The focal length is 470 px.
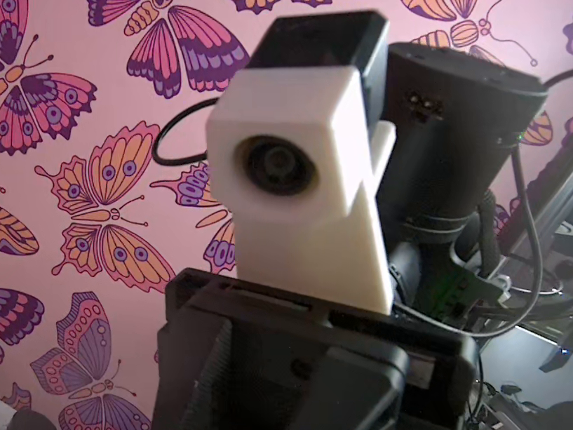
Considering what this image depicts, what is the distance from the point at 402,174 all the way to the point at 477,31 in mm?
617

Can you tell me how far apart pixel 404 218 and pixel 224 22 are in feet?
1.830

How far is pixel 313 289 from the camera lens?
177 mm

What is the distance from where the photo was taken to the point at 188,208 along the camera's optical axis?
28.01 inches

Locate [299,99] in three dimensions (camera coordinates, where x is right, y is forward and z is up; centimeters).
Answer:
(0.1, 12.0, 2.4)

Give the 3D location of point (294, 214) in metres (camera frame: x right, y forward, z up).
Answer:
(0.001, 0.132, 0.000)

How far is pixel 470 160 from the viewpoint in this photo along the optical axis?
212 millimetres

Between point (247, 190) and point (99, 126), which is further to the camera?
point (99, 126)

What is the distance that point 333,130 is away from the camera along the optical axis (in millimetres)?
115

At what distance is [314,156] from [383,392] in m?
0.065

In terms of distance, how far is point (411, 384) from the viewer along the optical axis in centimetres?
16.6

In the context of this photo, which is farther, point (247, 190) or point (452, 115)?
point (452, 115)

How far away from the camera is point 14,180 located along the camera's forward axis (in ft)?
2.120

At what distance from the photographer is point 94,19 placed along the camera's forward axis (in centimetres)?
66.2

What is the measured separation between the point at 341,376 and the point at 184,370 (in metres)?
0.046

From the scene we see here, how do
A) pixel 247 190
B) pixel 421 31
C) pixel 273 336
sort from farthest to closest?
pixel 421 31, pixel 273 336, pixel 247 190

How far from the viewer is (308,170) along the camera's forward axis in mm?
127

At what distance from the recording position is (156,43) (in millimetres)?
685

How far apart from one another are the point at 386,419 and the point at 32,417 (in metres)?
0.576

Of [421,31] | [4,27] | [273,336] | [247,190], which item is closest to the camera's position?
[247,190]

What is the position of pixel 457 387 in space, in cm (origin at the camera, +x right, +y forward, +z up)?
(4.8, 16.2, -4.9)

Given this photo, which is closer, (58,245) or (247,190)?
(247,190)

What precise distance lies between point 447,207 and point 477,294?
0.079 meters
